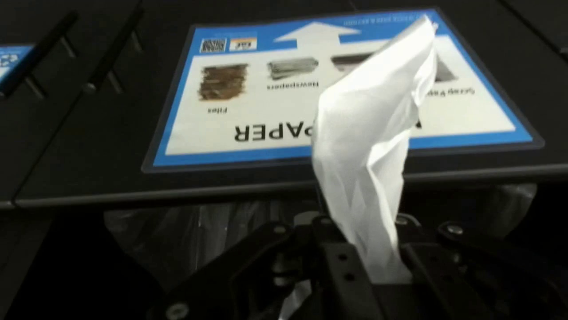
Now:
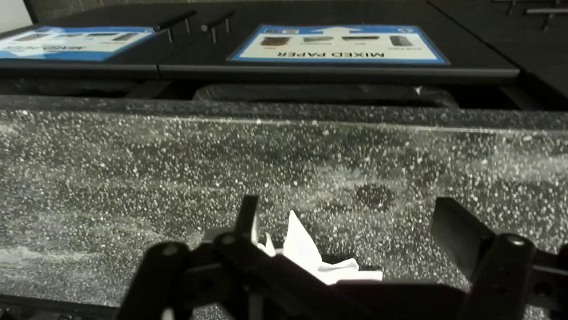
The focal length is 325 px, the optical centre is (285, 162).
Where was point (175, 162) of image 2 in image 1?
out of view
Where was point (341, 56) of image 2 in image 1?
[347, 133]
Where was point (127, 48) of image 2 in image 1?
out of view
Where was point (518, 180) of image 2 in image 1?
out of view
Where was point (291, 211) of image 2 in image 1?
out of view
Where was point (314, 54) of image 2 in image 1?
[299, 129]
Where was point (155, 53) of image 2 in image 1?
[11, 149]
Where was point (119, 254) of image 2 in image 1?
out of view
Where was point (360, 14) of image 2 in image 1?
out of view
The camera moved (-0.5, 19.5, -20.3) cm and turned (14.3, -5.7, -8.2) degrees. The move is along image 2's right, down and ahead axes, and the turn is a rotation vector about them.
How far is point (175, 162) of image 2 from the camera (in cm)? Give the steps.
Match in image 1: out of view, so can't triangulate
Depth ~ 30.3 cm
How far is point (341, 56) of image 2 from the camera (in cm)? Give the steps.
Match in image 1: (347, 133)
Lens distortion: small
Without the rotation = (347, 133) rotated by (-14.3, 5.7, 8.2) degrees = (380, 227)
Shift in y = 227 - 56 = 171 px
Pixels from centre = 227 - 162 = 65 px
Depth = (focal length * move down - pixels from centre * move ahead) / shift = (325 * 19.5 - 65 * (-20.3)) / 171 = (6337.5 - (-1319.5)) / 171 = 7657 / 171 = 44.8 cm
